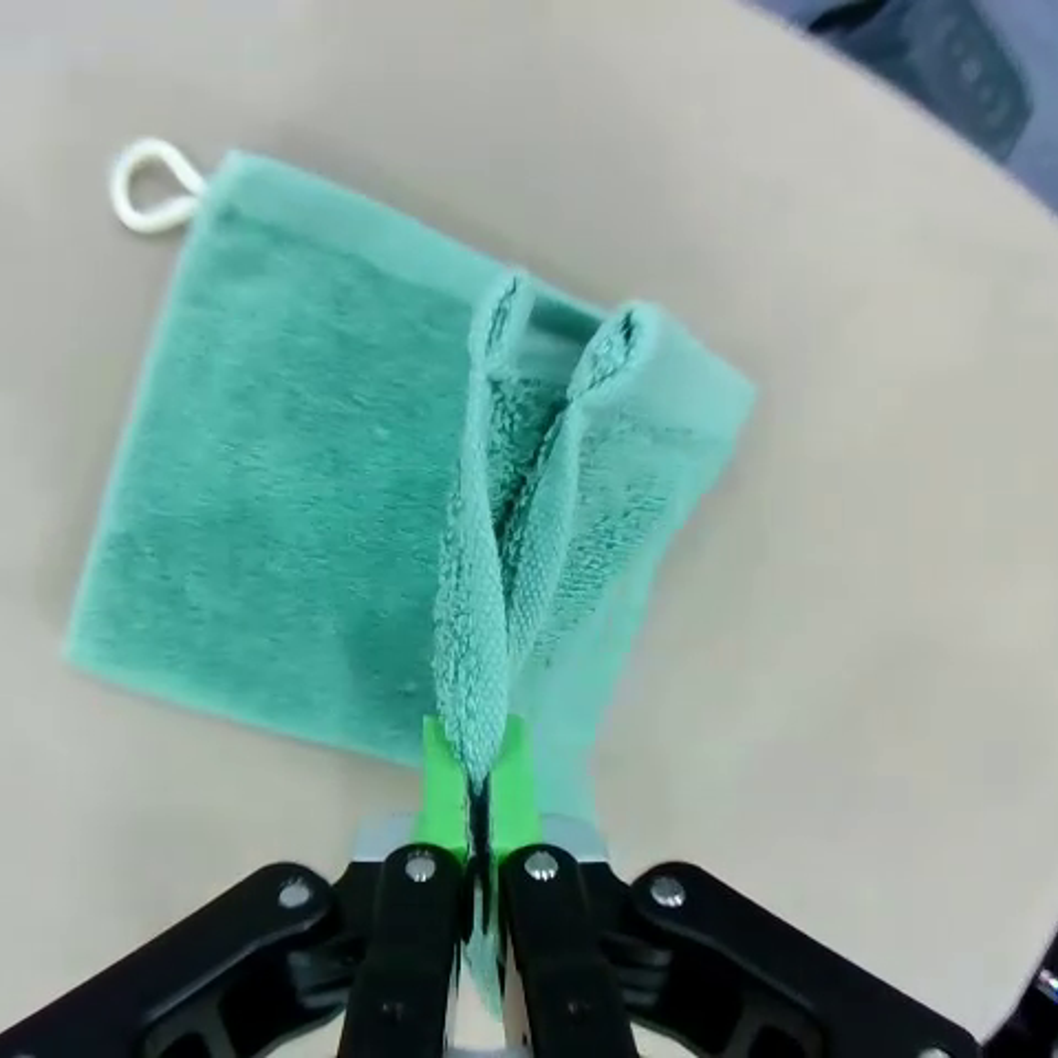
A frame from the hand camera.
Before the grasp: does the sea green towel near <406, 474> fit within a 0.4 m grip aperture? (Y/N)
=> Y
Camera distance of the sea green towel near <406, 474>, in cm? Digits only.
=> 25.8
